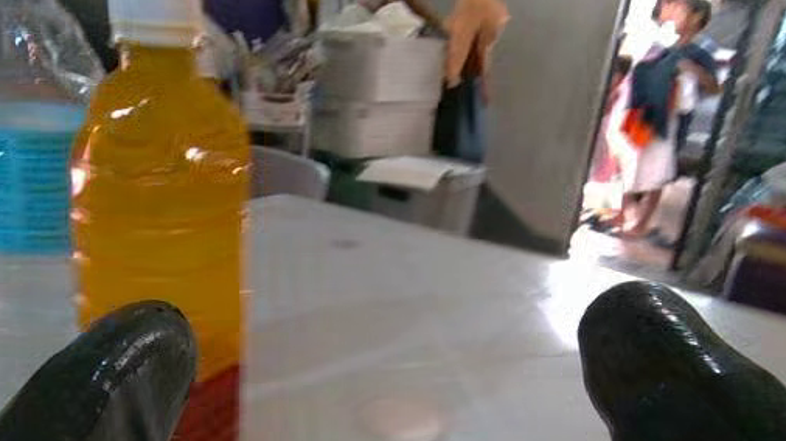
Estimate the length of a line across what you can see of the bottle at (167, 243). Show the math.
Physical size ≈ 5.8 cm
Endpoints: (75, 240), (241, 247)
Apparent size = √((241 − 75)² + (247 − 240)²) = 166 px
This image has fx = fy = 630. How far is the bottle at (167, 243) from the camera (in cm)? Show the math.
Distance from the camera = focal length × physical size ÷ apparent size = 630 × 5.8 ÷ 166 = 22.0 cm
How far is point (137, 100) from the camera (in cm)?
20.7
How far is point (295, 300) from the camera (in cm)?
49.8
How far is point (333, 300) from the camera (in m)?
0.505
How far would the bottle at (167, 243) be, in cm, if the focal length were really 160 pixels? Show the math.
Distance from the camera = focal length × physical size ÷ apparent size = 160 × 5.8 ÷ 166 = 5.6 cm
